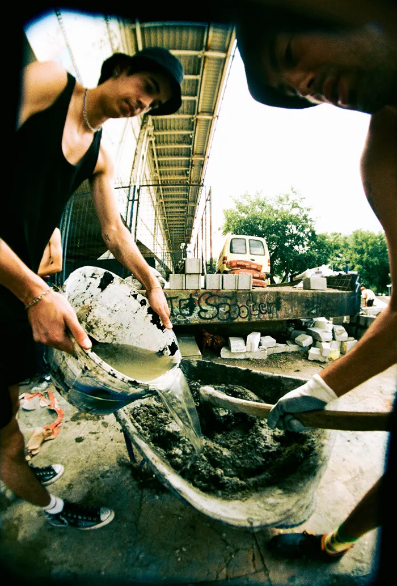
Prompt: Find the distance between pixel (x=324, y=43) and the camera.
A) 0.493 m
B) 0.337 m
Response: A) 0.493 m

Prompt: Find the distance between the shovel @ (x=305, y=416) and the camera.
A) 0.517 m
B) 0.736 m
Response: B) 0.736 m

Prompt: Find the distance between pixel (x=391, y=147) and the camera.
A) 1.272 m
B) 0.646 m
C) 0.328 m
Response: B) 0.646 m

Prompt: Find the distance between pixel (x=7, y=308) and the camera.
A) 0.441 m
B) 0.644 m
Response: B) 0.644 m

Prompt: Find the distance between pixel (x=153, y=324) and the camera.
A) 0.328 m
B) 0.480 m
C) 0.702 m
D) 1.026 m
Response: D) 1.026 m

